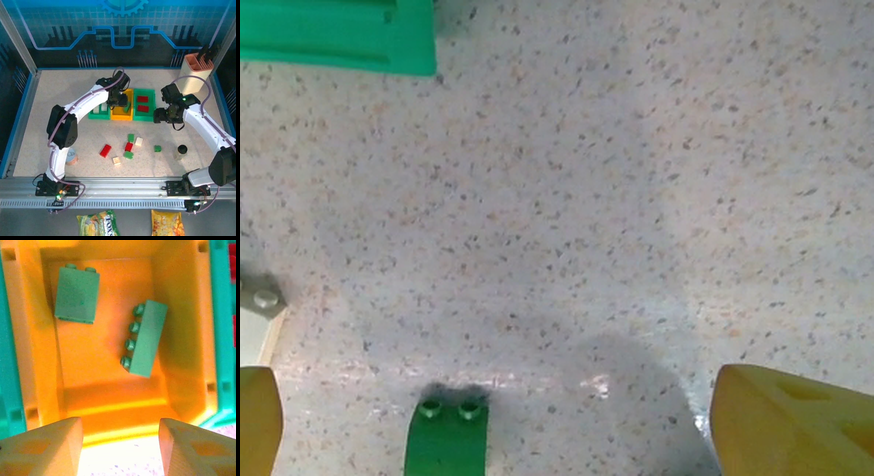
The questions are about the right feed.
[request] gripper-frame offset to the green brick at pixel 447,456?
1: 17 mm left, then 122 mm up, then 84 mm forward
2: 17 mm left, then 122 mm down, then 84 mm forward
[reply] 2
